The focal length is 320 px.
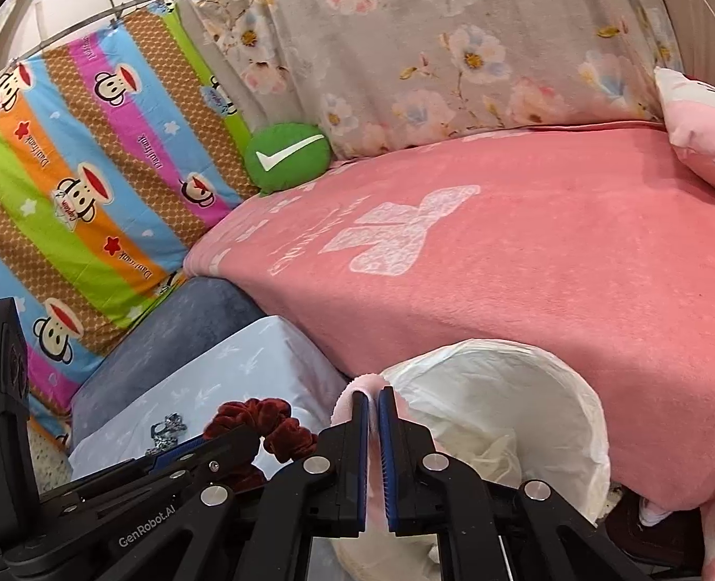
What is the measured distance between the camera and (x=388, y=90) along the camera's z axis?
878 mm

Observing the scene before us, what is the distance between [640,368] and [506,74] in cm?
76.8

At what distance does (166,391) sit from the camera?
0.53m

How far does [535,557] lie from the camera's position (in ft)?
0.14

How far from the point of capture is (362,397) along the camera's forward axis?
116mm

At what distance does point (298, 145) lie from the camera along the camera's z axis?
47.28 inches

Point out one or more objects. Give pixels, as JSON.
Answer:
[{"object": "pink cloth", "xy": [350, 398]}]

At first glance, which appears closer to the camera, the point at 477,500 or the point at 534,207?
the point at 477,500

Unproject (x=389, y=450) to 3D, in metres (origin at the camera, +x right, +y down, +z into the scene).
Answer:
(0.009, 0.045, 0.084)

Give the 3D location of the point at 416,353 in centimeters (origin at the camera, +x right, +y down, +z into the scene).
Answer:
(7.6, 8.0, 40.6)

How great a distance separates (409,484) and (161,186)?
124.7 centimetres

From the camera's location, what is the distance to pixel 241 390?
0.43 m

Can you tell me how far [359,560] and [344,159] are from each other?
51.23 inches

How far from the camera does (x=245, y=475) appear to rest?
0.13 metres

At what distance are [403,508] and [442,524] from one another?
0.42 inches

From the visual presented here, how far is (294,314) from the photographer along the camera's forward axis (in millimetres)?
625

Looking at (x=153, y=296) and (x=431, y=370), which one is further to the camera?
(x=153, y=296)

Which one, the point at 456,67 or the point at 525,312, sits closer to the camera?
the point at 525,312
